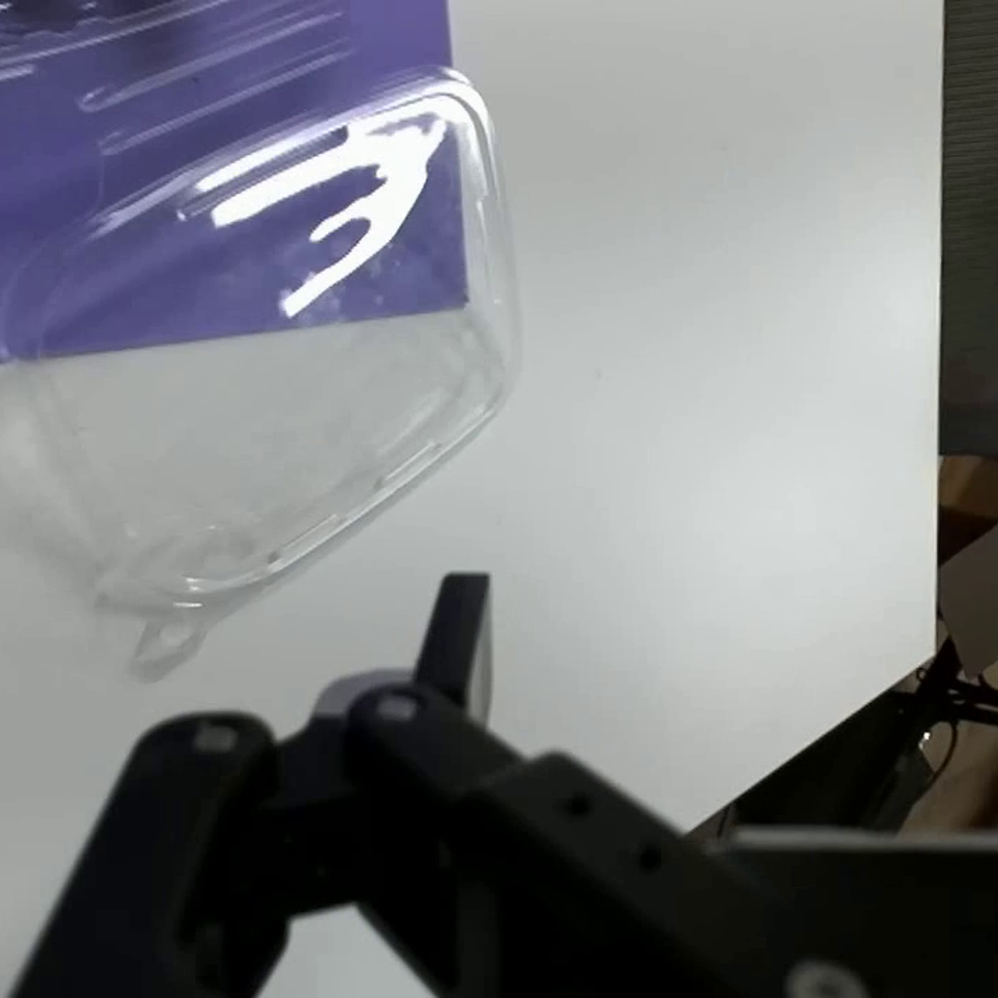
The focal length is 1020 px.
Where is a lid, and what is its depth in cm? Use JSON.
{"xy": [291, 279], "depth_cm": 34.7}
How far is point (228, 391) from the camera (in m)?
0.34
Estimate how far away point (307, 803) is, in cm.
11.0
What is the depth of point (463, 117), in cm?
38.0
